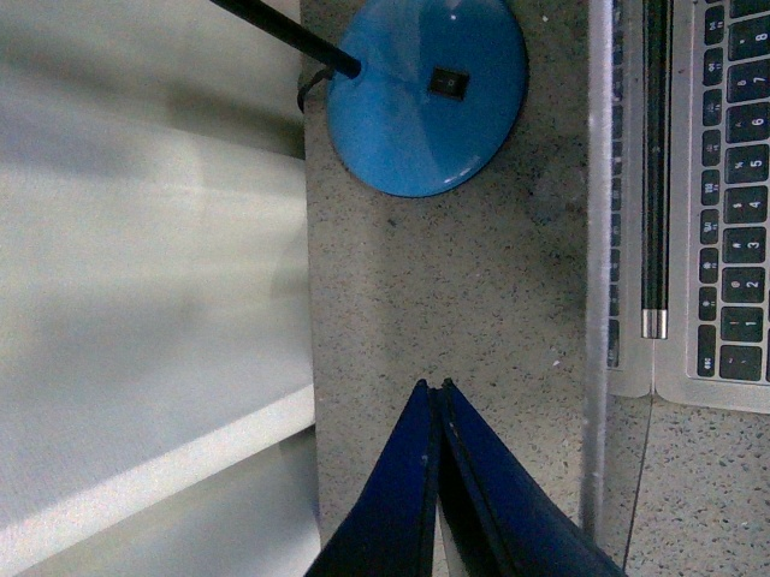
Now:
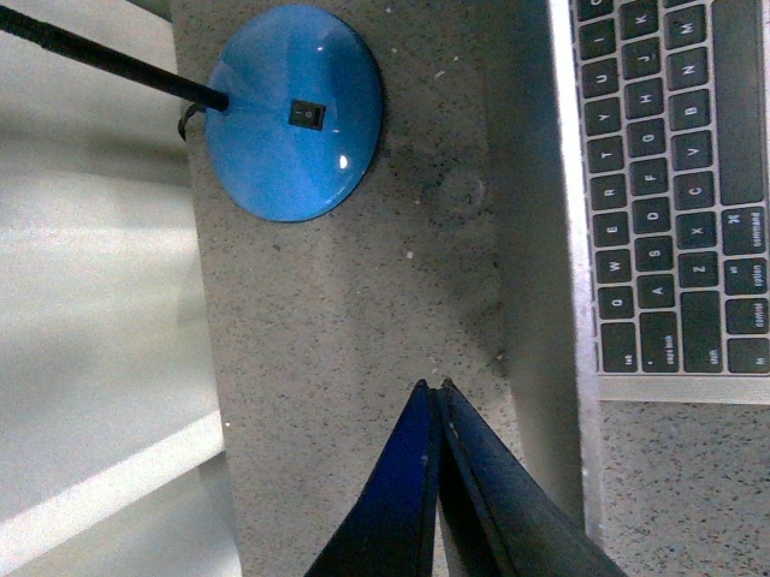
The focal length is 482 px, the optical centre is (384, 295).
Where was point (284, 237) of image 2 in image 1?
[401, 212]
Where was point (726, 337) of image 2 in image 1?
out of view
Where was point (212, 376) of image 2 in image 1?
[309, 350]
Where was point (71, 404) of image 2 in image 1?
[185, 363]
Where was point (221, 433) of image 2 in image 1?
[313, 407]
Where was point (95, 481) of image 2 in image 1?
[205, 441]
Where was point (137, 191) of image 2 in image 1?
[256, 157]
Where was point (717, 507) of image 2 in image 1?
out of view
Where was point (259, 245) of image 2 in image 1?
[372, 220]
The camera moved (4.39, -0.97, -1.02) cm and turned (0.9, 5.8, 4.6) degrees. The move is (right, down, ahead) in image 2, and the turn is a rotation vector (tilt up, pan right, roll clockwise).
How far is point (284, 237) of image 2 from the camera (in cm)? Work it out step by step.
In image 1: (401, 212)
Lens distortion: small
Without the rotation = (401, 212) rotated by (-0.9, -5.8, -4.6) degrees = (346, 220)
Parallax in x = 346 - 284 = 62 px
Pixels from centre = 346 - 384 = -38 px
Depth = (focal length × move right - pixels from centre × move ahead) / parallax = (482 × 4.39 - (-38) × (-1.02)) / 62 = (2115.98 - 38.76) / 62 = 2077.22 / 62 = 33.5 cm
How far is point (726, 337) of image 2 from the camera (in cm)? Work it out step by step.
In image 1: out of view, so can't triangulate
Depth by eye ≈ 22.5 cm
